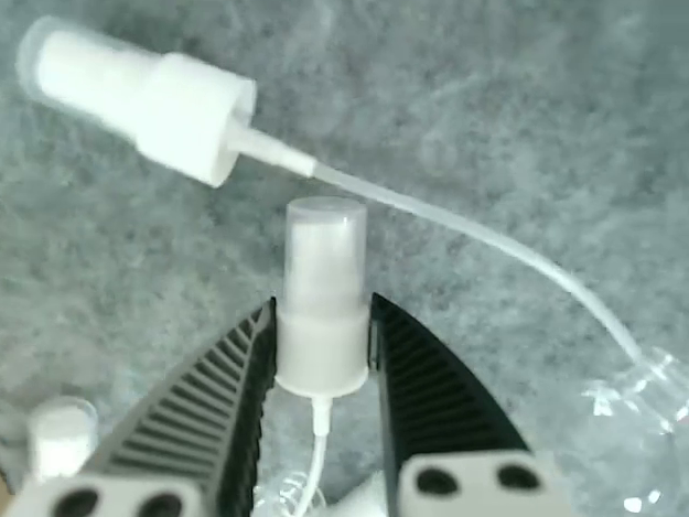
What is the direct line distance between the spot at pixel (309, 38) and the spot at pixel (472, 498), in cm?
Roughly 10.1 centimetres in a straight line.
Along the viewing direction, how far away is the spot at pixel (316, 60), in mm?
Depth: 119 millimetres.
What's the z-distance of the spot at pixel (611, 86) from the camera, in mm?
Depth: 120 millimetres.
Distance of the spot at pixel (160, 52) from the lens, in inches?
Close to 4.7 inches.
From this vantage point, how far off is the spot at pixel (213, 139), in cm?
The camera is 10.5 centimetres from the spot at pixel (213, 139).
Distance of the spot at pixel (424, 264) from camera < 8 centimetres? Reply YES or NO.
NO.
